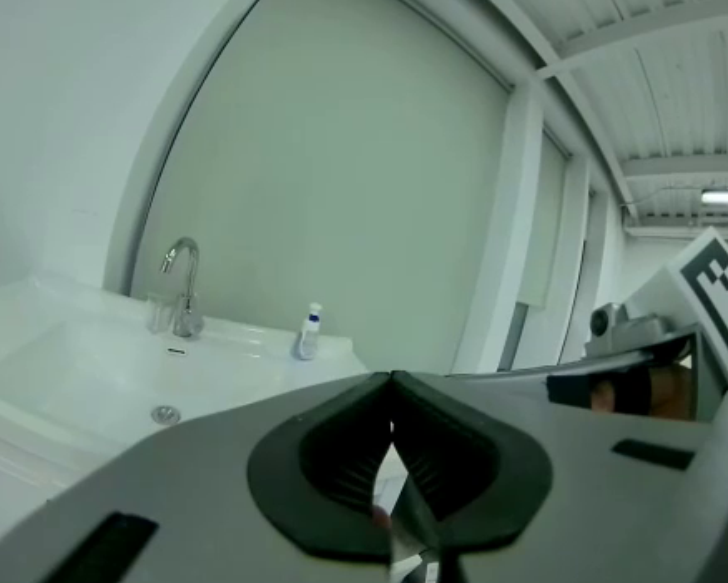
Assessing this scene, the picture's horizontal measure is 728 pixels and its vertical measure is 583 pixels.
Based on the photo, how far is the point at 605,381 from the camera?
8.5cm

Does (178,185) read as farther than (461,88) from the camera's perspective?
No

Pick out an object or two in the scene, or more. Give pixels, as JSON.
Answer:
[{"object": "sink", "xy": [77, 359]}]

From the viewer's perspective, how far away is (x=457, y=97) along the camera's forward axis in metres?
1.06

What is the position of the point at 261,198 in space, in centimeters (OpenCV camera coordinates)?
(-35.5, -31.0, 79.6)

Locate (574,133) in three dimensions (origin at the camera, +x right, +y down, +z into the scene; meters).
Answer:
(1.745, -1.275, 1.409)

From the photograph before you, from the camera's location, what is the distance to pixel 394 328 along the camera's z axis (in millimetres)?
1148

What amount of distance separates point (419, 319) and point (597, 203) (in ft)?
8.81

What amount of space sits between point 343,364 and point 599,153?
3.01 meters

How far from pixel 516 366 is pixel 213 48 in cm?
278.3

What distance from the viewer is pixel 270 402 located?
89 millimetres

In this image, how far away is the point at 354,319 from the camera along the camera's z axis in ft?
3.44

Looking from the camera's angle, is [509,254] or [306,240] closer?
[306,240]

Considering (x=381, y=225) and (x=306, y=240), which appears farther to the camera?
(x=381, y=225)

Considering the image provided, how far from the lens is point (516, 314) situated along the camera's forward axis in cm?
187.5

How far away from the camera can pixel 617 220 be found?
6.908 ft

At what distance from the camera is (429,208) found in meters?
1.11

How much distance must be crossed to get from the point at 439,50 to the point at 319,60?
73.5 centimetres
